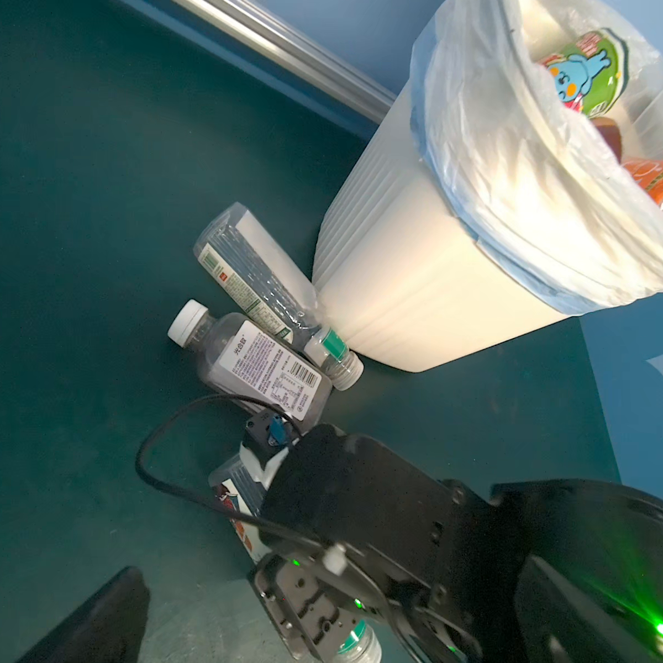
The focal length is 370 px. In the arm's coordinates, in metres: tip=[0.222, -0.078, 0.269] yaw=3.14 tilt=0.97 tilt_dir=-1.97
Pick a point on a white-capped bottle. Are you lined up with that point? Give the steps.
White-capped bottle: pixel (251, 368)
Going straight down, the gripper lands at: (168, 547)
Gap right in the image ≈ 0.042 m
Gap up in the image ≈ 0.136 m
Image right, in the arm's axes = (cos(yaw), sin(yaw)) = (cos(3.14), sin(3.14)) = (-1.000, 0.002)
Image up, in the arm's axes = (-sin(yaw), cos(yaw)) = (-0.002, -1.000)
Move = gap right * image right + gap up * image up = 0.042 * (-1.000, 0.002) + 0.136 * (-0.002, -1.000) = (-0.042, -0.136) m
Target = tip + move = (0.222, -0.078) + (-0.042, -0.136) = (0.180, -0.214) m
Length of the move = sqrt((-0.042)^2 + (-0.136)^2) = 0.142 m
Lined up (within 0.02 m)? 0.142 >= 0.02, so no
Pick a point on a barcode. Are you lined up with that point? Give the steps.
Barcode: pixel (303, 377)
Going straight down, the gripper lands at: (168, 547)
Gap right in the image ≈ 0.095 m
Gap up in the image ≈ 0.138 m
Image right, in the arm's axes = (cos(yaw), sin(yaw)) = (cos(3.14), sin(3.14)) = (-1.000, 0.002)
Image up, in the arm's axes = (-sin(yaw), cos(yaw)) = (-0.002, -1.000)
Move = gap right * image right + gap up * image up = 0.095 * (-1.000, 0.002) + 0.138 * (-0.002, -1.000) = (-0.095, -0.138) m
Target = tip + move = (0.222, -0.078) + (-0.095, -0.138) = (0.127, -0.216) m
Length of the move = sqrt((-0.095)^2 + (-0.138)^2) = 0.168 m
Lined up (within 0.02 m)? 0.168 >= 0.02, so no
